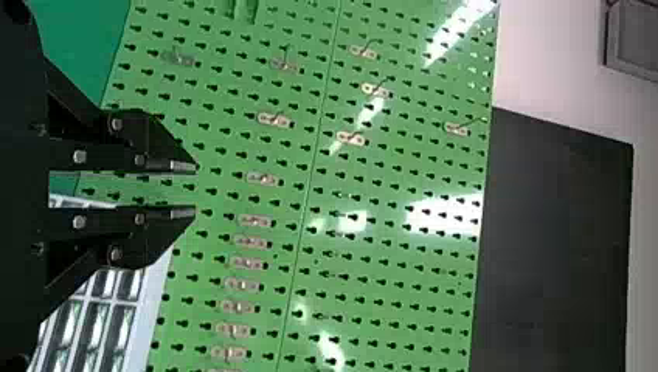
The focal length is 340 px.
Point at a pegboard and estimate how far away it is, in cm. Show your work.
Pixel: (320, 96)
Endpoints: (81, 185), (483, 185)
Apparent size = 483 - 81 = 402 px
Real size: about 100.0 cm
Depth = focal length * real size / apparent size = 340 * 100.0 / 402 = 84.6 cm
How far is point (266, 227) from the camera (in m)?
0.796
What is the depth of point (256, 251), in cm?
78.5
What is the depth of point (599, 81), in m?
1.238
